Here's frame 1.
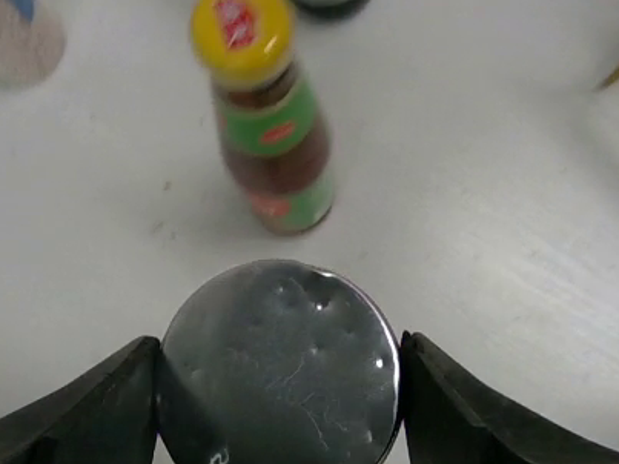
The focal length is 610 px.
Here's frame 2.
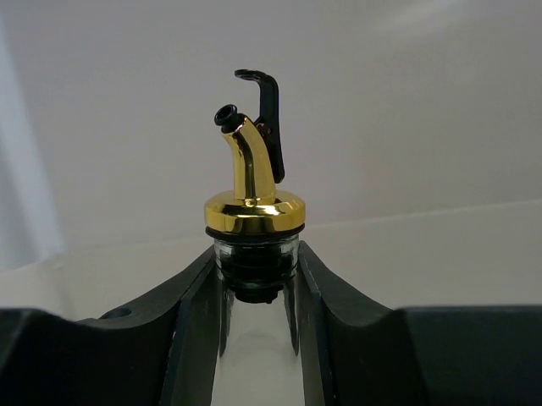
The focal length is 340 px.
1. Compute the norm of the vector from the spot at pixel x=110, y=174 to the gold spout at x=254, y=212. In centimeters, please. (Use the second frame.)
Approximately 50.5 cm.
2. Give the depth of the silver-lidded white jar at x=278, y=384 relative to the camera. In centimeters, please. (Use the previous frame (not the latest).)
Approximately 12.4 cm.
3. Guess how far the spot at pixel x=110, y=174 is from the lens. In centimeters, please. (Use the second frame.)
The camera is 53.8 cm from the spot at pixel x=110, y=174.
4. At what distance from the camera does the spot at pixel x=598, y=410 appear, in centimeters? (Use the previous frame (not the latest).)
The spot at pixel x=598, y=410 sits about 33.9 cm away.
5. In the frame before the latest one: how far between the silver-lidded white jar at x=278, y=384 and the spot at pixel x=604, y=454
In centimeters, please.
Around 6.6 cm, point to point.
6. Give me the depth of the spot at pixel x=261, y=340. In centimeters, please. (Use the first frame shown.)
Looks like 12.8 cm.
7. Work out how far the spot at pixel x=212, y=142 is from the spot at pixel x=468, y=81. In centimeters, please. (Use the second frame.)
It comes to 33.2 cm.
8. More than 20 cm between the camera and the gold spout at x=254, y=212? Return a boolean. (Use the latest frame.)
false
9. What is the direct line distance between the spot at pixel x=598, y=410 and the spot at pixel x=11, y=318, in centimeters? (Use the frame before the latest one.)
I'd say 35.2 cm.
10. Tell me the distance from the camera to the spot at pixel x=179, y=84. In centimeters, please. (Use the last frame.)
Roughly 47.5 cm.
